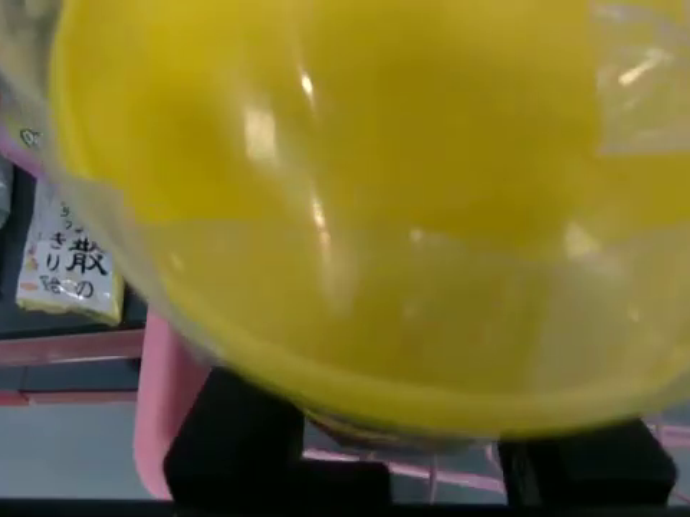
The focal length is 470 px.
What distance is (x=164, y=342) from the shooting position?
14.8cm

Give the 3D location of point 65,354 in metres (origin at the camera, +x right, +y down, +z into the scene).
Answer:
(-0.285, 0.098, 0.482)

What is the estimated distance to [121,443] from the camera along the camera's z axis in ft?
3.173

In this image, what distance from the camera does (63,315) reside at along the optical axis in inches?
17.88

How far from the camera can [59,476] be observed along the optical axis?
1.010 metres

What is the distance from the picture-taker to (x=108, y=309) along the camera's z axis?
431 millimetres

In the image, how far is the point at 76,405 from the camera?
3.367 feet

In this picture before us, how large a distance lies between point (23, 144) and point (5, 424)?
1.071 metres

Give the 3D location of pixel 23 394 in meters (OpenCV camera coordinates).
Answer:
(-0.693, 0.293, 1.020)

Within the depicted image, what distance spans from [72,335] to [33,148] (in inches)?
7.90

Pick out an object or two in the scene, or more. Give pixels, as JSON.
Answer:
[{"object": "yellow lid", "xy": [396, 187]}]

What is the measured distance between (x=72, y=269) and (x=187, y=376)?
1.164ft

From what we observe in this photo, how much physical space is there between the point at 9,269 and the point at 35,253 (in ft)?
0.271

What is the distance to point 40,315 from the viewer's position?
466mm

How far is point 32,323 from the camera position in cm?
46.7
